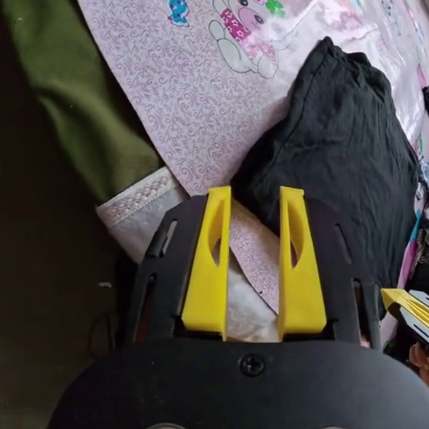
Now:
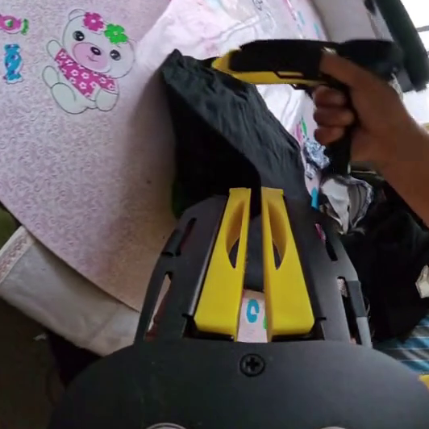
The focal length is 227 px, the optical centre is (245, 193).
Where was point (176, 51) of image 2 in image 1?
[327, 38]
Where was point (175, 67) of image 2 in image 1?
[325, 54]
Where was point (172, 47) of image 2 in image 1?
[324, 34]
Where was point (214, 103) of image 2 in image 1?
[358, 97]
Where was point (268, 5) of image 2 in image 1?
[395, 11]
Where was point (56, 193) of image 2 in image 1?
[209, 143]
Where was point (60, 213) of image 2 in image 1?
[210, 164]
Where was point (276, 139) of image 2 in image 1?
[400, 149]
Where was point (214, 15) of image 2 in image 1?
[354, 12]
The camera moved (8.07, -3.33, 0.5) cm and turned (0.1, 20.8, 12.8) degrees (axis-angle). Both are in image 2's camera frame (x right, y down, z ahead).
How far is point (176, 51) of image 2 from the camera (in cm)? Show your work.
Same point in image 1: (327, 38)
Lens distortion: too large to triangulate
Estimated depth ~ 35.8 cm
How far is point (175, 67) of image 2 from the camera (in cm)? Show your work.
Same point in image 1: (325, 54)
Lens distortion: too large to triangulate
Estimated depth ~ 35.8 cm
